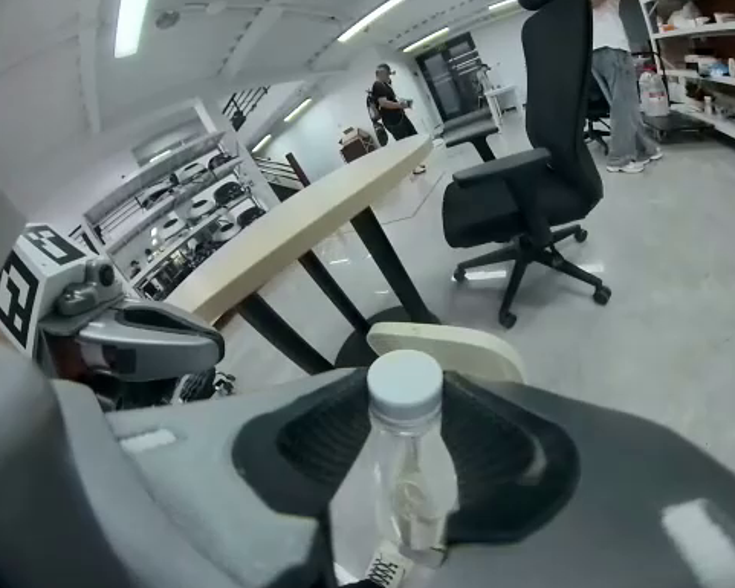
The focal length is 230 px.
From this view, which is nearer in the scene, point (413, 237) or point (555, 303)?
point (555, 303)

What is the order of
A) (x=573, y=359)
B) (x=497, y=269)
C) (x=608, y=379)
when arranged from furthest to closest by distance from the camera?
(x=497, y=269) > (x=573, y=359) > (x=608, y=379)

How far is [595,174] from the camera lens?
0.374m

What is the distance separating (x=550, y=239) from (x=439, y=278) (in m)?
0.732

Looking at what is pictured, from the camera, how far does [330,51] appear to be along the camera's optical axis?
114.28 inches

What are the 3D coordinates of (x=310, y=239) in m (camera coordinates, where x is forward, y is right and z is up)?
(0.250, -0.063, 0.059)

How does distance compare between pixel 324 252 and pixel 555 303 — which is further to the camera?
pixel 324 252

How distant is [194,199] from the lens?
8.100 ft

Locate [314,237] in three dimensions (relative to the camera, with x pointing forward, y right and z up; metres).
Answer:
(0.250, -0.060, 0.061)

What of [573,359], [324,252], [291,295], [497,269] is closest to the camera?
[573,359]

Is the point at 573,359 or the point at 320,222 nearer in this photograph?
the point at 320,222

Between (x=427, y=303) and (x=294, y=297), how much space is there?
133.9 centimetres

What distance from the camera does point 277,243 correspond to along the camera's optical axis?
0.248 meters

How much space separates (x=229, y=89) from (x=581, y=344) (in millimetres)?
4417

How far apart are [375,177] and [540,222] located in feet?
1.515

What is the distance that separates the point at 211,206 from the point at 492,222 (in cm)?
272.1

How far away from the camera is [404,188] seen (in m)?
2.852

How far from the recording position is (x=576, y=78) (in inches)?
9.77

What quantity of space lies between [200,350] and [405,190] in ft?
9.838

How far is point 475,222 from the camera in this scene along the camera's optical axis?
587 millimetres

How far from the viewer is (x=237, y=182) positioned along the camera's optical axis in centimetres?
237.4

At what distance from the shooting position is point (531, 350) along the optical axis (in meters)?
0.666

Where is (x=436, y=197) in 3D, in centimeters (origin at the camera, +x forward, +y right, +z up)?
(208.4, 66.8, 95.2)
